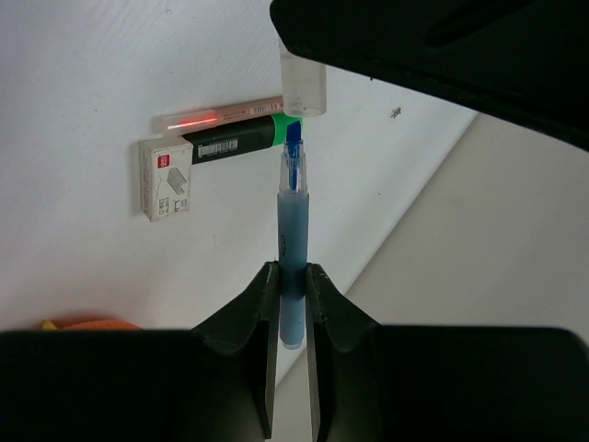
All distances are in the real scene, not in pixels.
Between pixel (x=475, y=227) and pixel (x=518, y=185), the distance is 9.7cm.
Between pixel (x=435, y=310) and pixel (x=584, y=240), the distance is 24.1cm.
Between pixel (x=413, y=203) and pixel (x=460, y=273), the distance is 14.8cm.
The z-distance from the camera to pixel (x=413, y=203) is 66.9cm.
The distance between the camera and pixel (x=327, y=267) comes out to 55.0cm.
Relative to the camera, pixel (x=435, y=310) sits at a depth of 60.3cm.
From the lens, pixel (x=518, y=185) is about 59.5cm away.
